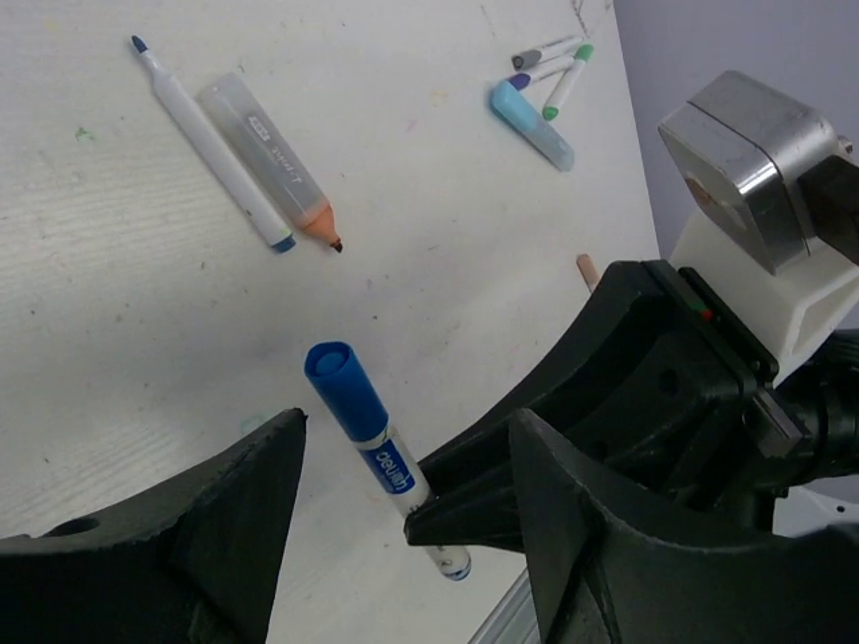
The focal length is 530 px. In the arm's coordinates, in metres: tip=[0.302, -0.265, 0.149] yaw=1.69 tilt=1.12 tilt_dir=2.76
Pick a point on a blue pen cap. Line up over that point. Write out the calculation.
Blue pen cap: at (336, 374)
Going straight down, the gripper lands at: (374, 408)
Gap right in the image ≈ -0.017 m
Gap up in the image ≈ 0.011 m
Image right, in the arm's axes = (cos(yaw), sin(yaw)) = (cos(1.69), sin(1.69)) = (-0.119, 0.993)
Image up, in the arm's axes = (-sin(yaw), cos(yaw)) = (-0.993, -0.119)
Move = gap right · image right + gap up · image up = -0.017 · (-0.119, 0.993) + 0.011 · (-0.993, -0.119) = (-0.009, -0.018) m
Goal = tip + move = (0.302, -0.265) + (-0.009, -0.018) = (0.293, -0.283) m
Distance to move = √((-0.009)² + (-0.018)²) = 0.02012 m
Lined up before moving (within 0.02 m)? 0.02012 ≥ 0.02, so no
